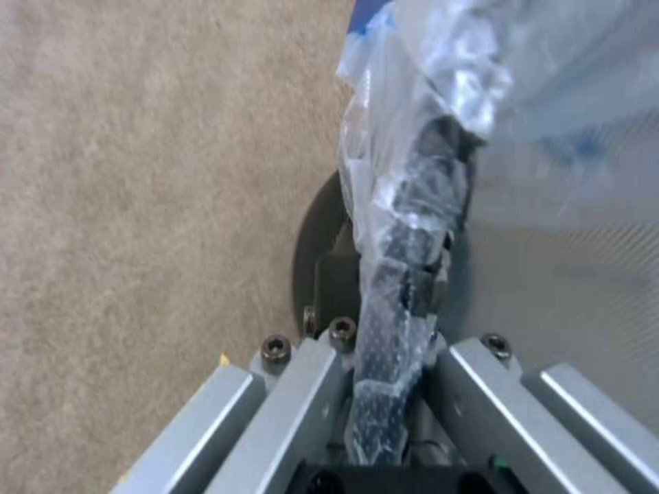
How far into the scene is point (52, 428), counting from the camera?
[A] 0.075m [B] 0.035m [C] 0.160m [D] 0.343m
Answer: D
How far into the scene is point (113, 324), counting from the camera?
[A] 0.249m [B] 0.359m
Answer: B
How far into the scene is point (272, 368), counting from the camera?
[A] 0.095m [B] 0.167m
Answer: A
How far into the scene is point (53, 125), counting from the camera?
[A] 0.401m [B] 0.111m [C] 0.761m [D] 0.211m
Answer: A
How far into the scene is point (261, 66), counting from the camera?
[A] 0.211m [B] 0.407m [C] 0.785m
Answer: B
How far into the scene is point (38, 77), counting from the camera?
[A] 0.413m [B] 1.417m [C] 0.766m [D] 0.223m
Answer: A
